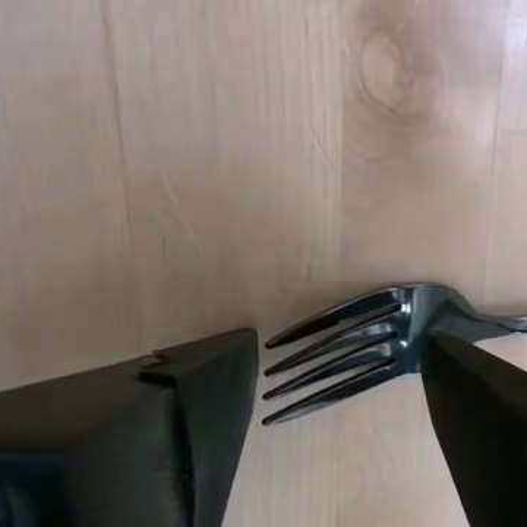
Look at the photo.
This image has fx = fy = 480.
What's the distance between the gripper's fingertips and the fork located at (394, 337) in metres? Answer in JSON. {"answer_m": 0.028}
